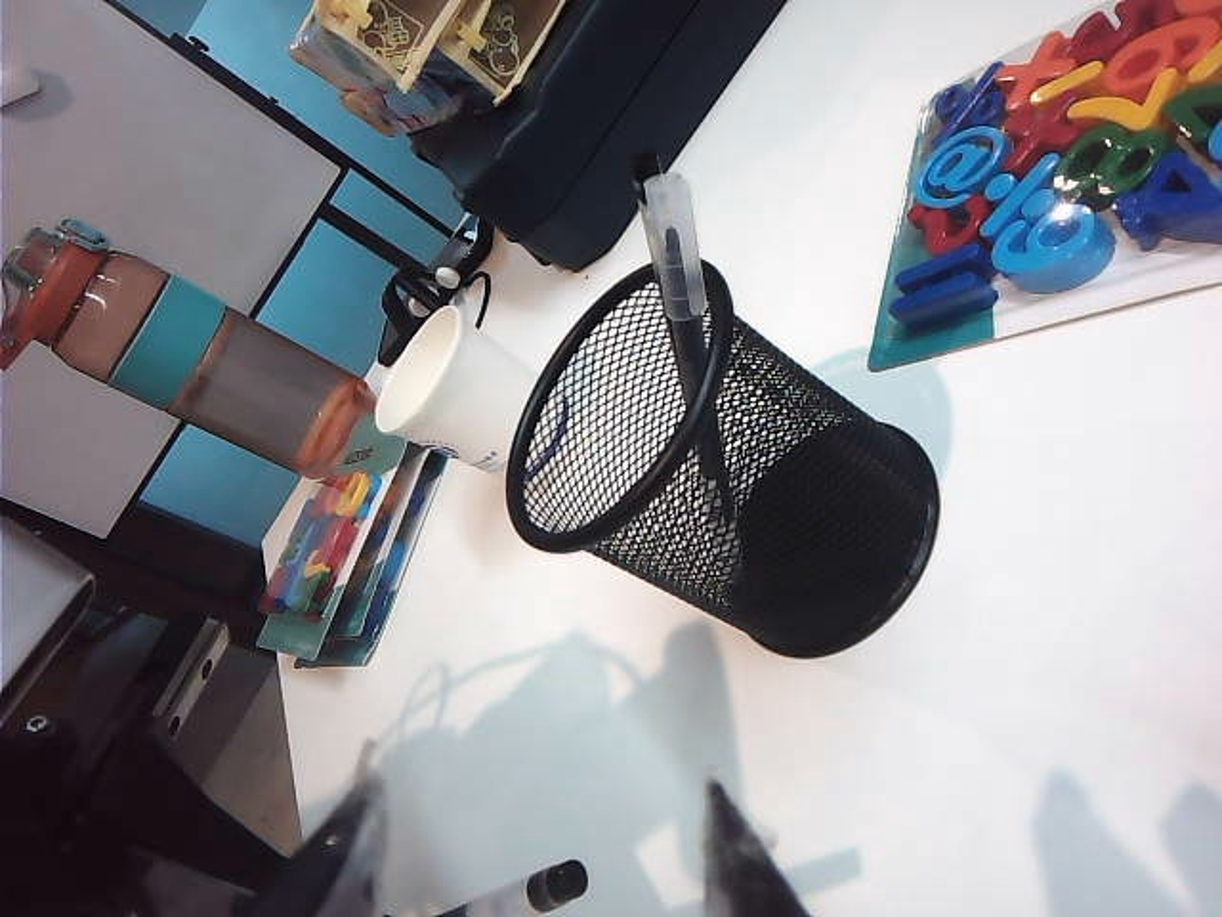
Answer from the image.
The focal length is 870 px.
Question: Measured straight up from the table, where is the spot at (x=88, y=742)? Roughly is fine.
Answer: 0.16 meters

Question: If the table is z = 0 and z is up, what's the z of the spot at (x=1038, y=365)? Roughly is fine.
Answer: 0.00 meters

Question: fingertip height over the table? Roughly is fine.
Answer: 0.15 meters

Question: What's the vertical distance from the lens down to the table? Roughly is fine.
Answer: 0.21 meters

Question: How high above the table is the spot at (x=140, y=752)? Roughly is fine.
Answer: 0.15 meters

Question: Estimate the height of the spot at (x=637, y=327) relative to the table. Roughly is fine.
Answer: 0.09 meters

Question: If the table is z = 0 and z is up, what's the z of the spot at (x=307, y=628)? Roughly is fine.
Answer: 0.03 meters

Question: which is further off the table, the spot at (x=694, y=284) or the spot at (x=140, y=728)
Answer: the spot at (x=140, y=728)

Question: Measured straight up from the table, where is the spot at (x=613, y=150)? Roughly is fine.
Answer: 0.03 meters

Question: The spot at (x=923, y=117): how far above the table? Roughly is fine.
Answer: 0.00 meters

